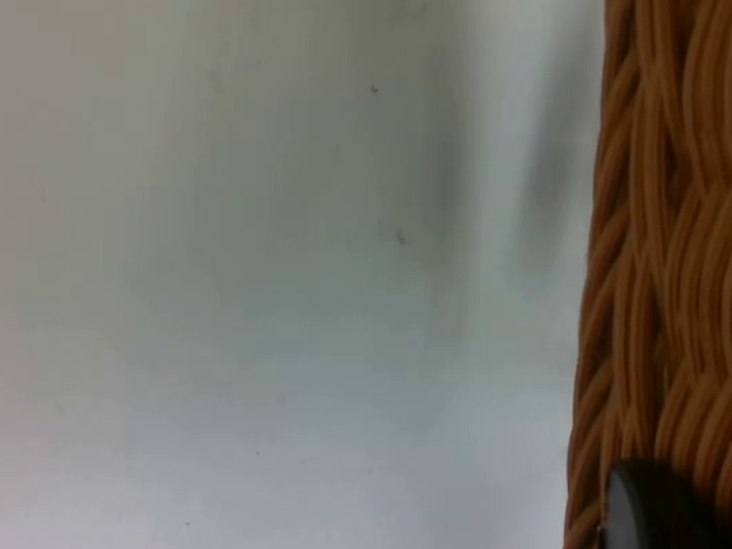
**Question:** how far is it the point at column 91, row 153 to the point at column 52, row 189
Use centimeters.
**Answer:** 1.7 centimetres

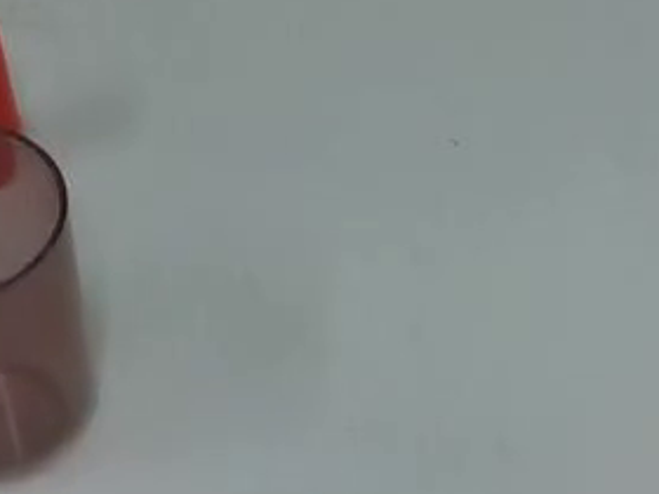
**Question:** how far is it the point at column 380, row 356 to the point at column 231, row 415
Use centimeters.
**Answer:** 5.4 centimetres

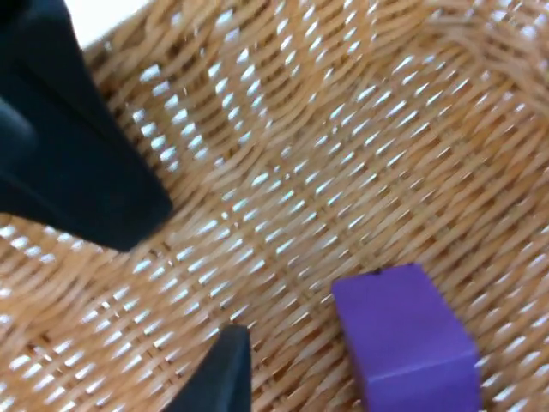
**Question:** how far is it the point at column 218, row 398 to the point at column 231, row 377
Use centimeters.
**Answer:** 0.8 centimetres

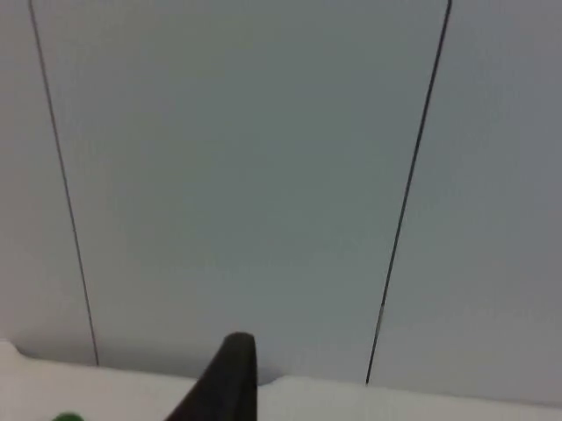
**Question:** how far is it the point at column 519, row 98 to the point at column 306, row 40
Use centimeters.
**Answer:** 22.2 centimetres

